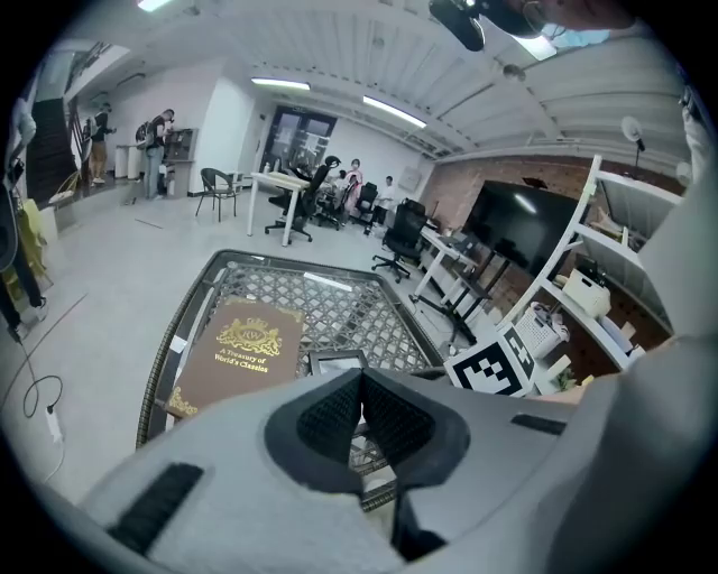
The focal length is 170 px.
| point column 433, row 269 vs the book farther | Point column 433, row 269 |
